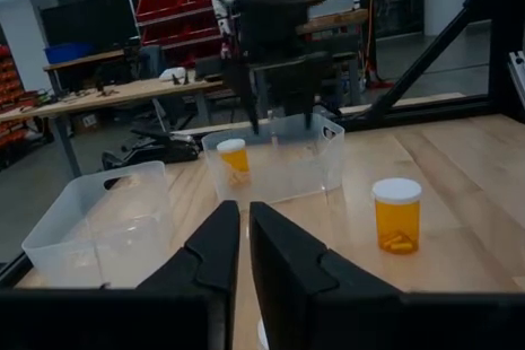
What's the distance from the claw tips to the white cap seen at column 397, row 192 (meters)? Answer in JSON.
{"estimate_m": 0.303}
